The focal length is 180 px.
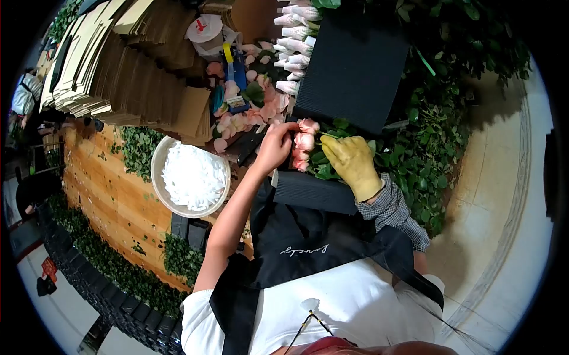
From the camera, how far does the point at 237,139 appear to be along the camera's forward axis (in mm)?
542

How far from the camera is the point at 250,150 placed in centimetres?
54.2

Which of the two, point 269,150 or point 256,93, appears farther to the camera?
point 256,93

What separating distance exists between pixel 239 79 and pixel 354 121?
0.350m

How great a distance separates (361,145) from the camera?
34.0 centimetres

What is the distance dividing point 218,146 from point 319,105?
0.332 m

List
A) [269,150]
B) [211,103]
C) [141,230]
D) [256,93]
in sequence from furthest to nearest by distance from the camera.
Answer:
[141,230] > [211,103] > [256,93] > [269,150]

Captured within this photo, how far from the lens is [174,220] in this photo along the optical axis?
1345 mm

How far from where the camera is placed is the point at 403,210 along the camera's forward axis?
337mm

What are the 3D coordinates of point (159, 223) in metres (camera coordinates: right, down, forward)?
(-1.220, 0.477, 1.494)

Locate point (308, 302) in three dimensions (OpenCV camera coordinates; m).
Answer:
(0.037, 0.167, 0.196)

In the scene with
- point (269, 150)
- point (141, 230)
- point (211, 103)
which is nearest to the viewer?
point (269, 150)

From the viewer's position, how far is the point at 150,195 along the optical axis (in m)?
1.479

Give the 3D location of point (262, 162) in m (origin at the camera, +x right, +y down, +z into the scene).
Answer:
(-0.043, -0.031, 0.423)

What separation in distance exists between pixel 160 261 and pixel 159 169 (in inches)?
45.95

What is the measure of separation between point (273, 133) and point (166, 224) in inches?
64.68

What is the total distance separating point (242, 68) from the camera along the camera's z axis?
0.477 metres

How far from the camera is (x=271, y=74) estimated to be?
0.498 meters

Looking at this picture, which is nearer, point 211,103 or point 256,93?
point 256,93

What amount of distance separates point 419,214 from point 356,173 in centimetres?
41.1

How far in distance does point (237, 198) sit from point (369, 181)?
0.293 metres

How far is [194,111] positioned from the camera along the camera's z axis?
1.509 ft
